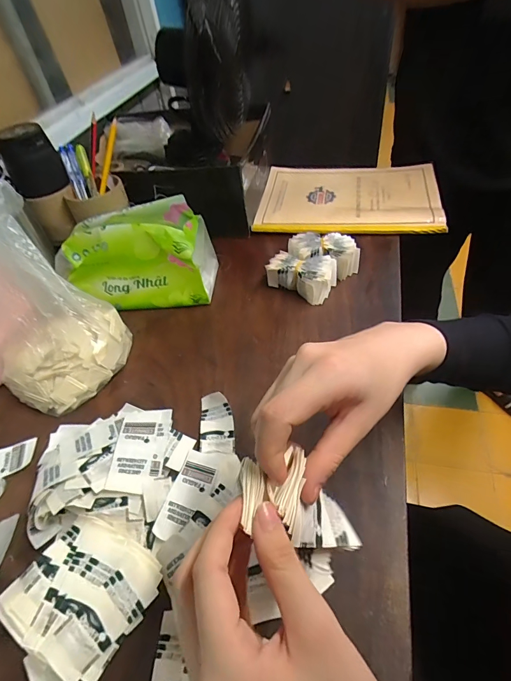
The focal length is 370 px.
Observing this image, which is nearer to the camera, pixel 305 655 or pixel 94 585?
pixel 305 655

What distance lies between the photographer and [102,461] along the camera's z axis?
0.336 metres

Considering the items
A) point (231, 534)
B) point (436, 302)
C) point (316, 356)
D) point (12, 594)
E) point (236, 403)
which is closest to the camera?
point (231, 534)

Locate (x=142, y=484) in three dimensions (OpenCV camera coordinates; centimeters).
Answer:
(-10.0, 12.7, 32.9)

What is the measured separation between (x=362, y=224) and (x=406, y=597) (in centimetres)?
48.2

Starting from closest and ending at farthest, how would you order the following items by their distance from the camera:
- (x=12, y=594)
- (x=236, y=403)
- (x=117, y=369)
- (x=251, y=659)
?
(x=251, y=659), (x=12, y=594), (x=236, y=403), (x=117, y=369)

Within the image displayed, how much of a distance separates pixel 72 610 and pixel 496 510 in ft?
3.529

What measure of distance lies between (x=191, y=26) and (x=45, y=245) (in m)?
0.336

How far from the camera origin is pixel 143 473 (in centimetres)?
33.4

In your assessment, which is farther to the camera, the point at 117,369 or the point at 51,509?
the point at 117,369

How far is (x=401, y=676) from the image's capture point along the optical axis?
24.0 centimetres

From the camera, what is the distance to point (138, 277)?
0.484 m

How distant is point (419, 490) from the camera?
40.90 inches

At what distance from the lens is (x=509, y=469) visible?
100.6 cm

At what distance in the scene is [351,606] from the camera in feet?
0.875

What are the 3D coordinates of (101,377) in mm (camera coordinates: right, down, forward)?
(-172, 41, 415)

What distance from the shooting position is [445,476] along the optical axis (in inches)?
41.08

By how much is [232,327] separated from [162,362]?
3.81 inches

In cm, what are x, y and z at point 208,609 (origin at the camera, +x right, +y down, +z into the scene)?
(-2.0, 11.3, 15.6)

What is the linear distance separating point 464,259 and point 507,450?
0.543 metres

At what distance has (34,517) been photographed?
11.97 inches

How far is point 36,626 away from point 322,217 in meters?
0.602

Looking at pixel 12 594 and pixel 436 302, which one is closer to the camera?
pixel 12 594
